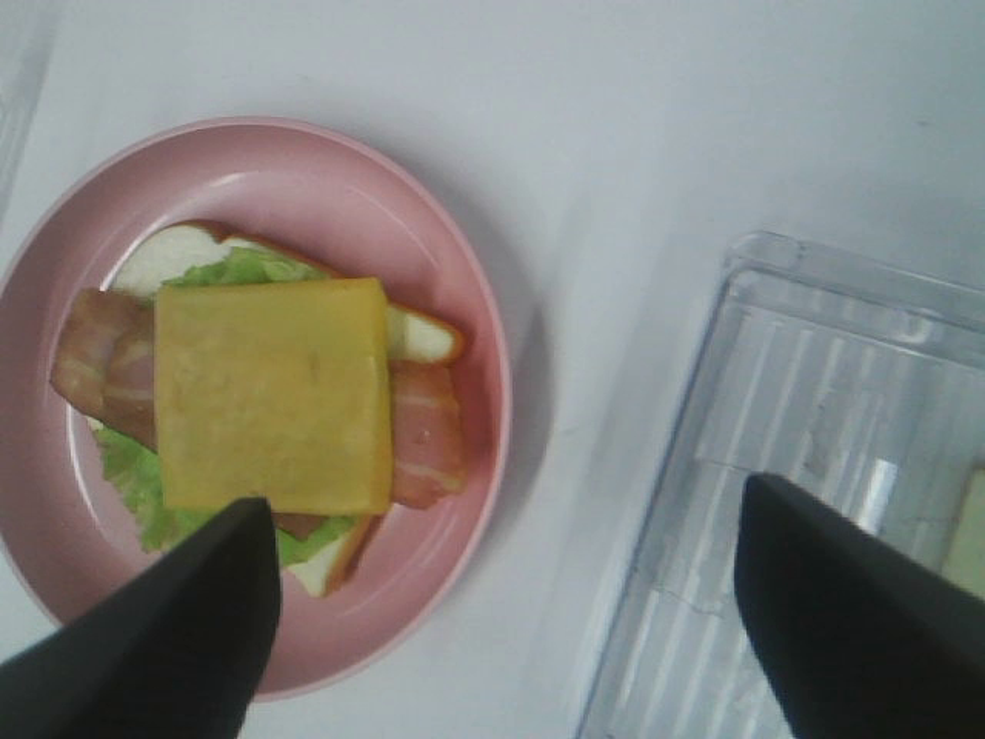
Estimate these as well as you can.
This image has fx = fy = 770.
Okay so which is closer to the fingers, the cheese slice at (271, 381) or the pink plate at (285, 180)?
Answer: closer: the cheese slice
